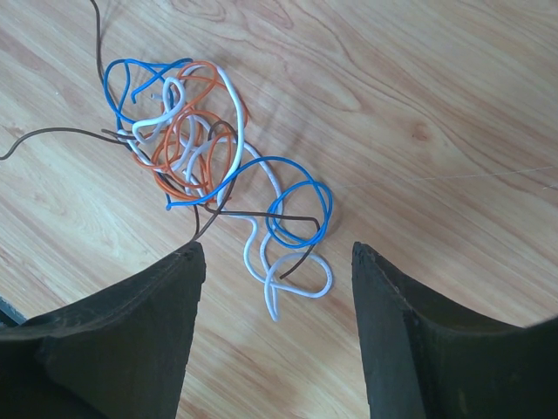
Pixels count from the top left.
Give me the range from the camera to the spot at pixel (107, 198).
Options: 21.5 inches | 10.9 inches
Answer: 10.9 inches
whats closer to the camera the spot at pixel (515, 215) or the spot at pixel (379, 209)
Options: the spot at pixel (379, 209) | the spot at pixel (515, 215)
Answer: the spot at pixel (515, 215)
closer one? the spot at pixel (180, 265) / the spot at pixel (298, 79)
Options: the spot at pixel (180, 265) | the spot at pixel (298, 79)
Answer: the spot at pixel (180, 265)
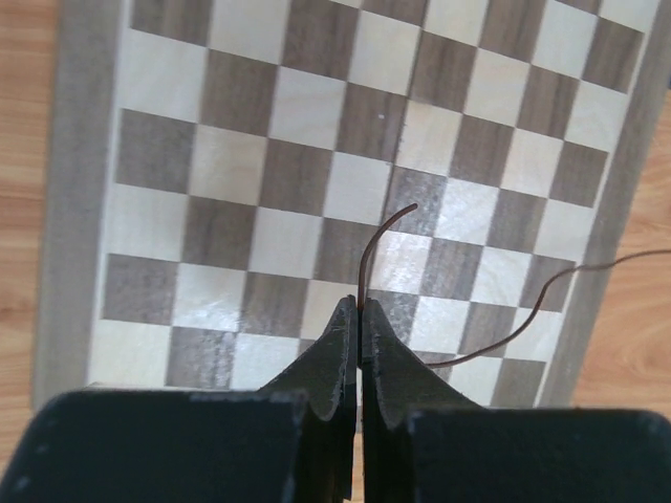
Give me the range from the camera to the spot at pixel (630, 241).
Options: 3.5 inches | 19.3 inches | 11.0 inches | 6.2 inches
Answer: 11.0 inches
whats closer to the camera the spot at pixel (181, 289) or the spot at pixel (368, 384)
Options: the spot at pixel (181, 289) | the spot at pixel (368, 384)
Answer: the spot at pixel (368, 384)
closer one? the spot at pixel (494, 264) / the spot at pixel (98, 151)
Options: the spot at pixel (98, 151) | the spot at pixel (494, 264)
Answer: the spot at pixel (98, 151)
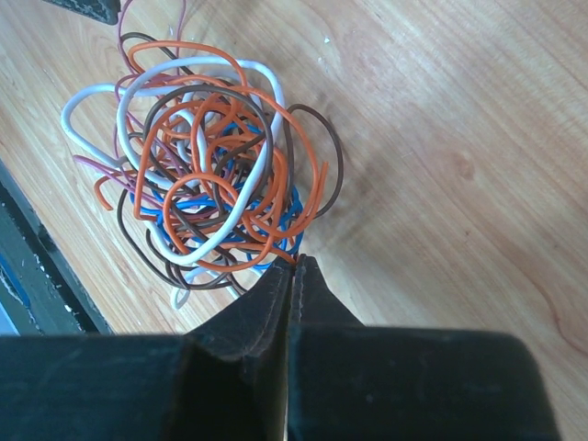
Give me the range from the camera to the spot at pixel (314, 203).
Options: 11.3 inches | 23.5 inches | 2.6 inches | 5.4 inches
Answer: 5.4 inches
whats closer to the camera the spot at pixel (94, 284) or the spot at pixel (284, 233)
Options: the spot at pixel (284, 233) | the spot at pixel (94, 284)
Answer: the spot at pixel (284, 233)
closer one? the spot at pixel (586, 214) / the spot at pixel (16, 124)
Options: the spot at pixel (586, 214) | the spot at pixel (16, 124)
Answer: the spot at pixel (586, 214)
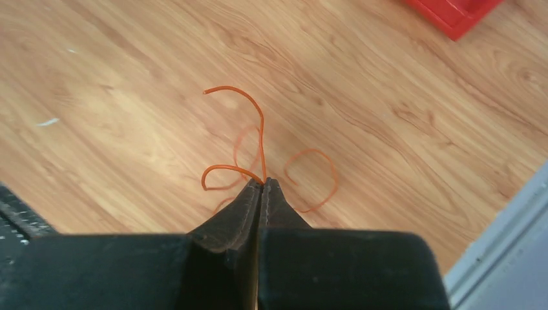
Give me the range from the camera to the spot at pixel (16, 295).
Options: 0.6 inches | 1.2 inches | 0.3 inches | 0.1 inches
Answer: 1.2 inches
